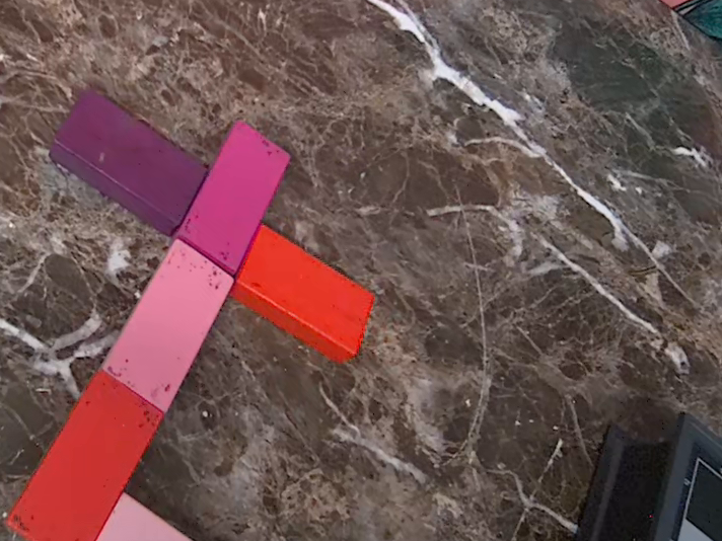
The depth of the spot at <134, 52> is thirty centimetres.
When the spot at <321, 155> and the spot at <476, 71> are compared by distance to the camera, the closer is the spot at <321, 155>.
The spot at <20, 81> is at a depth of twenty-six centimetres.
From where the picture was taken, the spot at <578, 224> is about forty-two centimetres away.
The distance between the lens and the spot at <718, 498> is thirty-five centimetres.
